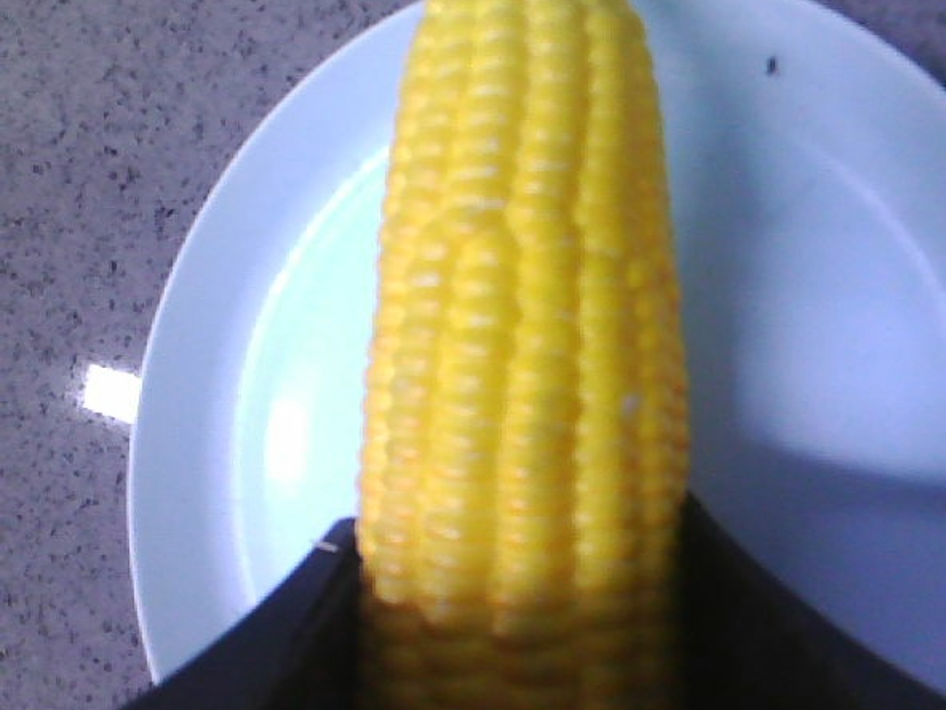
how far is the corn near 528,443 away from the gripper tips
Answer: 3.0 cm from the fingertips.
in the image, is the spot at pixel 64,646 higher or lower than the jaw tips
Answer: In the image, the spot at pixel 64,646 appears lower than the jaw tips.
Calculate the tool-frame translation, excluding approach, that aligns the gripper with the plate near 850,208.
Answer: Shift 5.2 cm to the right and 4.9 cm up.
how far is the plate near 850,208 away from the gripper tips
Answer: 7.7 cm from the fingertips.
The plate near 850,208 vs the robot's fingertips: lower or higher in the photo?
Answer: In the photo, the plate near 850,208 appears higher than the robot's fingertips.
